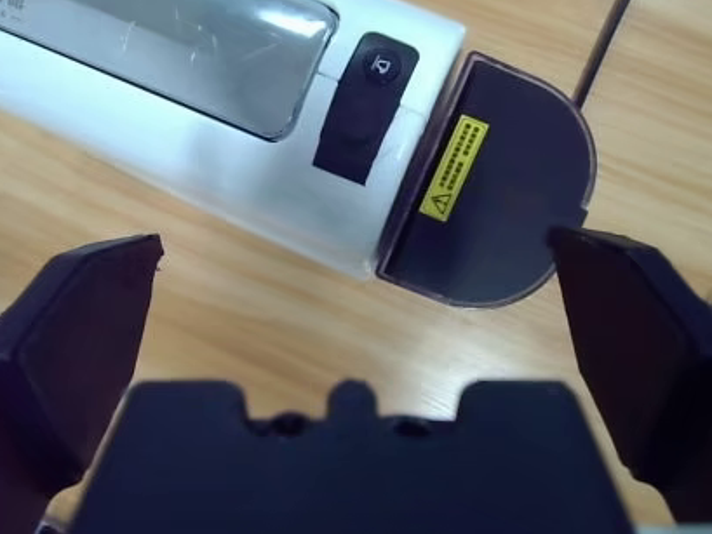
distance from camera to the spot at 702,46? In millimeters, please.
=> Approx. 377 millimeters
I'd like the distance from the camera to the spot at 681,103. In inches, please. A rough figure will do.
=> Approx. 15 inches
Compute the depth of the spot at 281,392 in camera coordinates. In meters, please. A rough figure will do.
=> Approx. 0.39 meters
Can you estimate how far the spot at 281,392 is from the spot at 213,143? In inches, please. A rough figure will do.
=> Approx. 10 inches
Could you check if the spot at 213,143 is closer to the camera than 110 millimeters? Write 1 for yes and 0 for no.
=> 0
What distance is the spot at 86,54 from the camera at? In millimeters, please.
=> Approx. 178 millimeters
